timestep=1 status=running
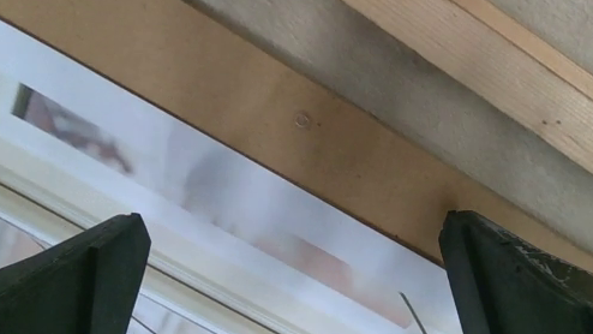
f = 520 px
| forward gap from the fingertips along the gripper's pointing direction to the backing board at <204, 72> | 3.8 cm |
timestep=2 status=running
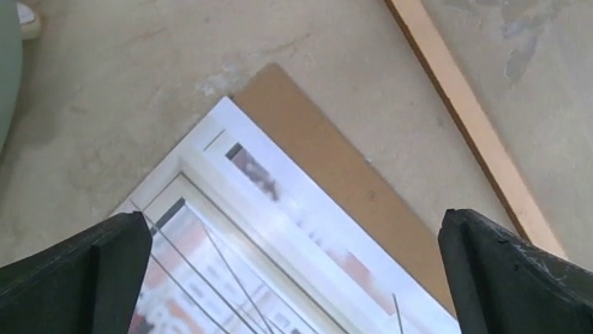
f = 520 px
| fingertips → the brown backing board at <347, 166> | 18.6 cm |
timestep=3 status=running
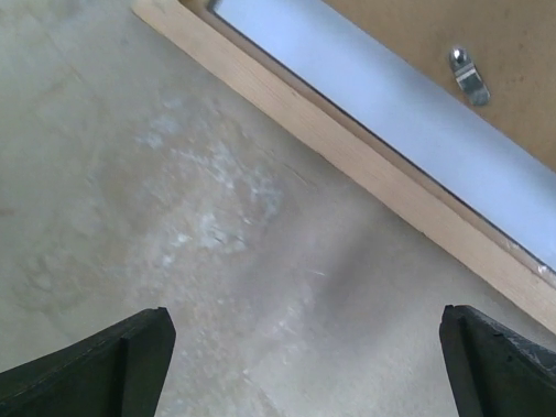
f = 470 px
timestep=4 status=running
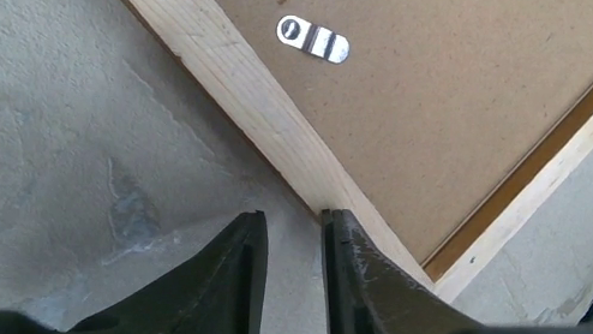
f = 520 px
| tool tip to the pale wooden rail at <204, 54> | 5.6 cm |
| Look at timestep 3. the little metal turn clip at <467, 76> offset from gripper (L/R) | 6.4 cm right |
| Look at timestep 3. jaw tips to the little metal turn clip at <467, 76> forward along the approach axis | 10.2 cm |
